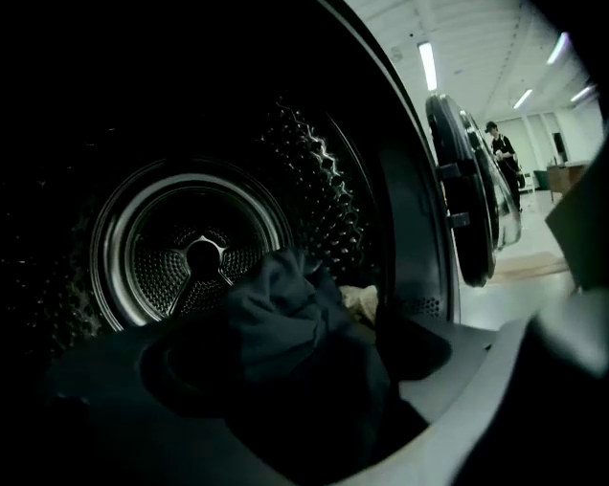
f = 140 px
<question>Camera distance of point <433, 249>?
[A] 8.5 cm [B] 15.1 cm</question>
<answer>[B] 15.1 cm</answer>
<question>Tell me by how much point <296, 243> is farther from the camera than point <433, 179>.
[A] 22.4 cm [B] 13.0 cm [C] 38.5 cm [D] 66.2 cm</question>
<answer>[C] 38.5 cm</answer>
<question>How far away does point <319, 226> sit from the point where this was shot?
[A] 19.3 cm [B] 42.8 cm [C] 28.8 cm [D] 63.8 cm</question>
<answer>[B] 42.8 cm</answer>
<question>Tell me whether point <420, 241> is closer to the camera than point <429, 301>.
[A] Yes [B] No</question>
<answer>[B] No</answer>
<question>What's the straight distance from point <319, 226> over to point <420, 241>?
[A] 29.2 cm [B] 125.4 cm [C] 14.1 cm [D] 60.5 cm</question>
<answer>[A] 29.2 cm</answer>
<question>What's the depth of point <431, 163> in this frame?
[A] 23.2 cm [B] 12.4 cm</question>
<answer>[B] 12.4 cm</answer>
